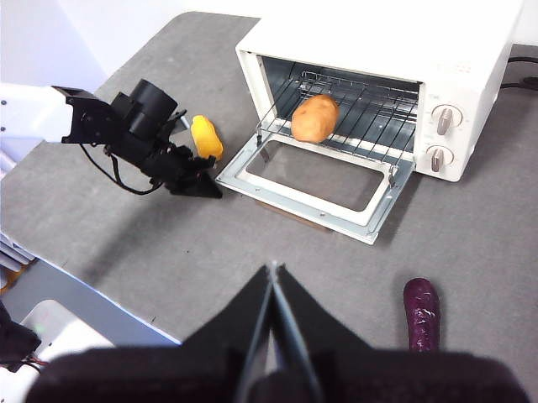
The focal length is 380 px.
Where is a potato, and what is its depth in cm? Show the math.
Pixel: (315, 117)
Opposite edges: (315, 95), (315, 143)
Apparent span = 143 - 95 = 48 px
Actual span ≈ 7.7 cm
Depth = focal length × actual span / apparent span = 380 × 7.7 / 48 = 61.0 cm
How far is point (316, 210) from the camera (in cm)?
57.9
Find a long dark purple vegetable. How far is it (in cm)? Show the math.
Pixel: (422, 323)
Opposite edges: (406, 315), (439, 313)
Apparent span = √((439 - 406)² + (315 - 313)²) = 33 px
Actual span ≈ 4.0 cm
Depth = focal length × actual span / apparent span = 380 × 4.0 / 33 = 46.1 cm
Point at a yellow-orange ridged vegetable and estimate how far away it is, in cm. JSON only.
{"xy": [206, 138], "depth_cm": 73.2}
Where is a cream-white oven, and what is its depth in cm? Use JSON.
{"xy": [396, 34], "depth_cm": 53.1}
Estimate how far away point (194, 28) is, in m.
1.06
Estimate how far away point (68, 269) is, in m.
0.66
